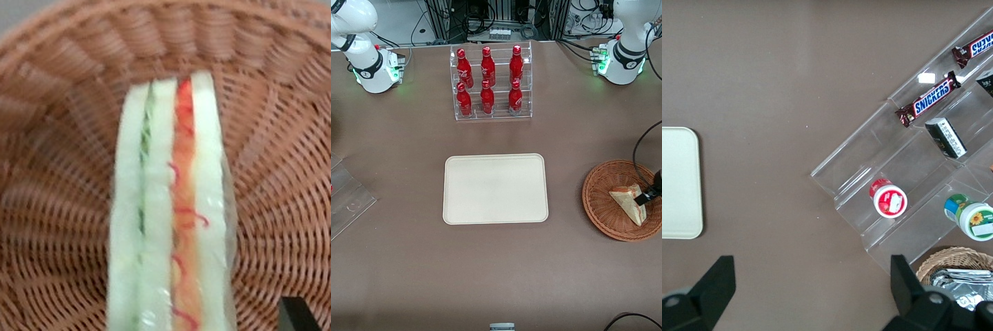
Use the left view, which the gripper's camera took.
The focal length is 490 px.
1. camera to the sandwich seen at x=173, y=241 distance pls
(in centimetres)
Maybe 20.2 centimetres.
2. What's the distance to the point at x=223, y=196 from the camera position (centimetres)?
21.6 centimetres from the camera.
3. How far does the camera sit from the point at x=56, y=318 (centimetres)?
Maybe 30.4 centimetres.
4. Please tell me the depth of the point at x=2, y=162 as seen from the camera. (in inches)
11.1 inches.
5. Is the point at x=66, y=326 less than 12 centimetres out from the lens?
No.
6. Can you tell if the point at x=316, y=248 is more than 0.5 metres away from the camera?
No.
